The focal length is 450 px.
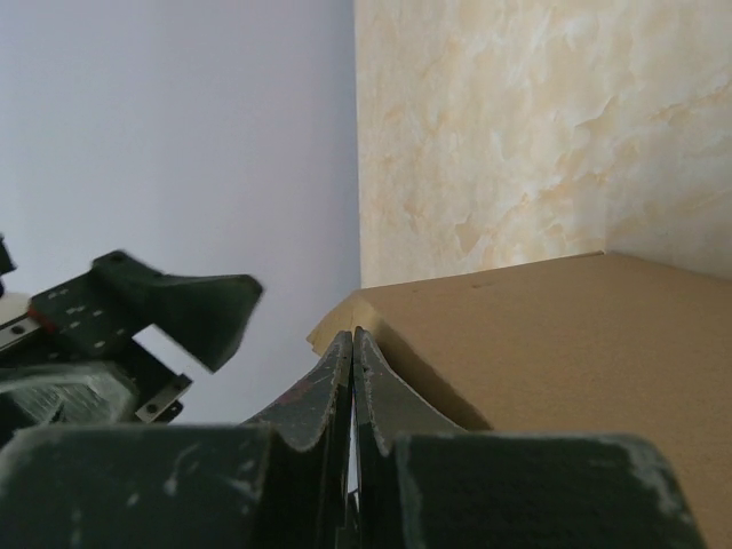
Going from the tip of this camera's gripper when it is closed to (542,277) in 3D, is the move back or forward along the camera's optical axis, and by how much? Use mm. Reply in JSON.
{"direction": "forward", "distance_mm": 40}

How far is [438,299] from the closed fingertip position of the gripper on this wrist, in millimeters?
39

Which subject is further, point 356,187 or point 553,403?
point 356,187

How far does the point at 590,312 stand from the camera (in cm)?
15.3

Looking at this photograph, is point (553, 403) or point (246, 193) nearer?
point (553, 403)

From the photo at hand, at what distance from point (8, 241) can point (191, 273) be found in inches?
9.31

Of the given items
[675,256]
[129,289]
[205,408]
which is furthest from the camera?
[205,408]

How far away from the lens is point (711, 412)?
0.338 ft

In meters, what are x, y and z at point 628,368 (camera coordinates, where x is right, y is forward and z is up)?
(0.071, 0.120, -0.024)

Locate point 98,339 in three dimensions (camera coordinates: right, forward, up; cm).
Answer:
(-14.9, 24.9, -3.4)

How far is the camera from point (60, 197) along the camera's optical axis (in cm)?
60.6

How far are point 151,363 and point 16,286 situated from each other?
48.3 centimetres

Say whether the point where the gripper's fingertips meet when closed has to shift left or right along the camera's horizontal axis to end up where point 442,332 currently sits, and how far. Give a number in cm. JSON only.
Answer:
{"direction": "right", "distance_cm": 2.8}

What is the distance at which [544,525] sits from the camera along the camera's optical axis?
0.097 feet

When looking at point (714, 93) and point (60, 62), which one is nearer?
point (714, 93)

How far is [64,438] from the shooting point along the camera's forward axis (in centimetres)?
3.3

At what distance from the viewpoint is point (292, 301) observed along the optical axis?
2.329ft

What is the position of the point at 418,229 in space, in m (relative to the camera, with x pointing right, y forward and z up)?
(0.053, 0.458, 0.050)

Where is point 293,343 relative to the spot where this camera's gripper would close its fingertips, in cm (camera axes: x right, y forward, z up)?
(-11.3, 57.1, -8.5)

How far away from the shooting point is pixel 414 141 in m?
0.454

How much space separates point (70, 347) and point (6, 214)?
19.21 inches

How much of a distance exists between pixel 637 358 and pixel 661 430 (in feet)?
0.101

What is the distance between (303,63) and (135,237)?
354mm

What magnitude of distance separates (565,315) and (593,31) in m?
0.162

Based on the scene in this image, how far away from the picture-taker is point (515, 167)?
293 millimetres

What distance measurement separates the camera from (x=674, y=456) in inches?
3.60

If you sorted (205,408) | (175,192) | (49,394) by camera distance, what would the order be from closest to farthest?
(49,394)
(175,192)
(205,408)
